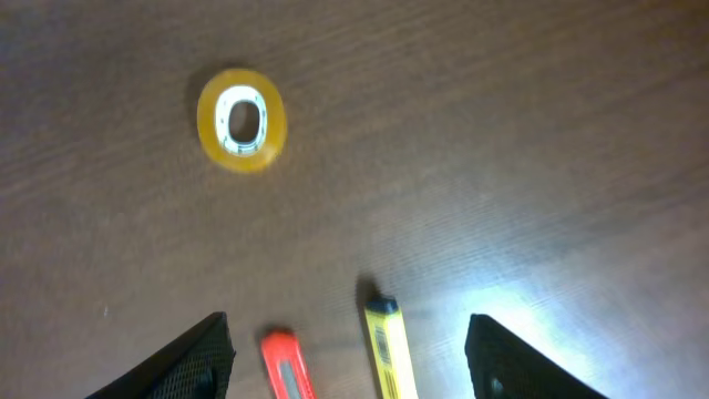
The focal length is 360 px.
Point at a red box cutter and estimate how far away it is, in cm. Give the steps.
Position in the image: (289, 376)
Edges: (270, 373), (303, 362)
Apparent span = √((303 − 270)² + (373 − 362)²) = 35 px
Physical span ≈ 2.3 cm
Distance from the camera = focal length × physical span ÷ apparent span = 360 × 2.3 ÷ 35 = 23.7 cm
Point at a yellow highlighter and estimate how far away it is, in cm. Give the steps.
Position in the image: (382, 311)
Edges: (373, 353), (408, 346)
Apparent span = √((408 − 373)² + (353 − 346)²) = 36 px
Physical span ≈ 2.4 cm
Distance from the camera = focal length × physical span ÷ apparent span = 360 × 2.4 ÷ 36 = 24.0 cm
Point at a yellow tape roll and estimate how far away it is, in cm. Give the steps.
Position in the image: (237, 87)
Edges: (242, 70), (242, 171)
Apparent span = 171 − 70 = 101 px
Physical span ≈ 5.8 cm
Distance from the camera = focal length × physical span ÷ apparent span = 360 × 5.8 ÷ 101 = 20.7 cm
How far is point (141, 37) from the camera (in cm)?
21.8
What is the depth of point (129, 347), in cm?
23.2
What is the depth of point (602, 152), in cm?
25.6
